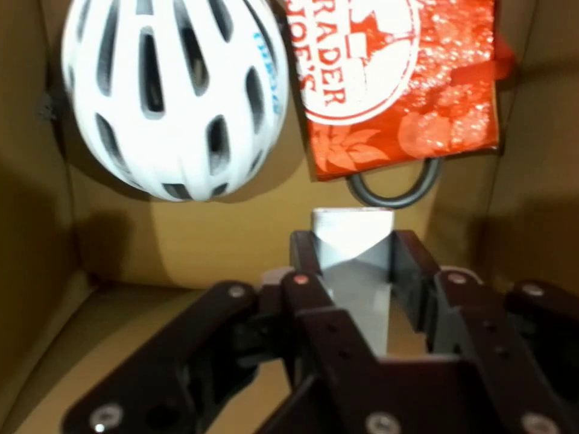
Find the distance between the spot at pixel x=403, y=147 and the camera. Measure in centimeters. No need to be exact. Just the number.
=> 49
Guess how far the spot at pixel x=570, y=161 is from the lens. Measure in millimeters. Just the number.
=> 459
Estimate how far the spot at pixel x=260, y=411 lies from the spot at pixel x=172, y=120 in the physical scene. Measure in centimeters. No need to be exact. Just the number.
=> 31
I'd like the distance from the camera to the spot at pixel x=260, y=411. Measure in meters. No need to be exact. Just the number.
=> 0.47
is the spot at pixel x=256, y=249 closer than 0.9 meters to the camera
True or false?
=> true
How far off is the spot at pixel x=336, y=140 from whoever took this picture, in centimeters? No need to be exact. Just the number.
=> 49
